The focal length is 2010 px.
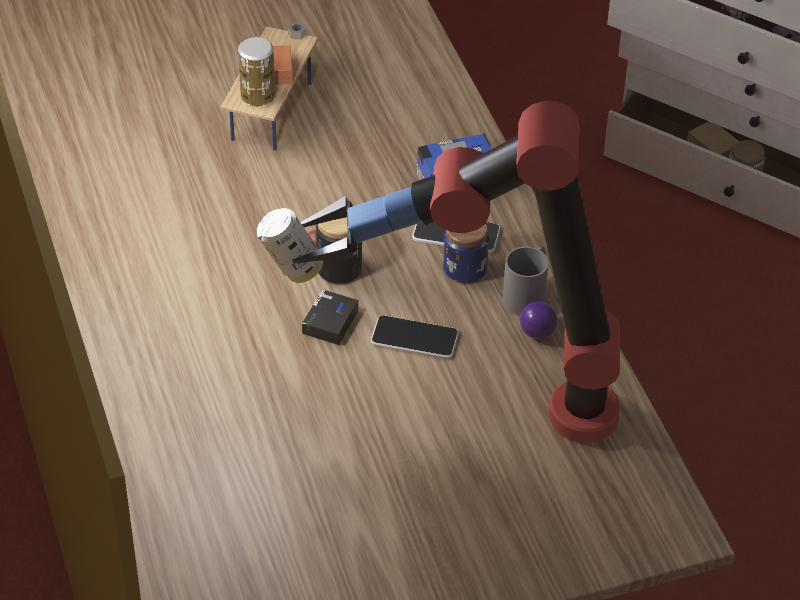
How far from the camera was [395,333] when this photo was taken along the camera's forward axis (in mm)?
3558

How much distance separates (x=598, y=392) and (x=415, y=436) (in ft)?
1.045

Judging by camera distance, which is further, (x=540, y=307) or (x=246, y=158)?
(x=246, y=158)

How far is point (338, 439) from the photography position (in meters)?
3.399

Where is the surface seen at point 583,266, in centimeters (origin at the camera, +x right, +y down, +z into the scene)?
(28.6, -5.2, 314.1)

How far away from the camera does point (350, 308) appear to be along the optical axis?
357.0 centimetres

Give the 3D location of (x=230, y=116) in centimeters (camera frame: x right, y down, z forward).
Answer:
(-32.6, -35.2, 386.8)

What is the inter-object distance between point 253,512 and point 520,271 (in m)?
0.691

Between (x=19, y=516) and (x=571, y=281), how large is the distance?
1745 mm

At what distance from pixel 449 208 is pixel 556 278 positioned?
0.222 meters

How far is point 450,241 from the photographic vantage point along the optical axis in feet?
11.820

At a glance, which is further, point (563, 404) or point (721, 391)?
point (721, 391)

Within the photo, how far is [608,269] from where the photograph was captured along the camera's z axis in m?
4.967

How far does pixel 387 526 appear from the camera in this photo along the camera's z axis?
327.5cm

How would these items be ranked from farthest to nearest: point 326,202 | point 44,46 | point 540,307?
point 44,46 → point 326,202 → point 540,307

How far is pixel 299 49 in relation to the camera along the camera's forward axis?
155.37 inches

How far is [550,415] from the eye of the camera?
11.222 ft
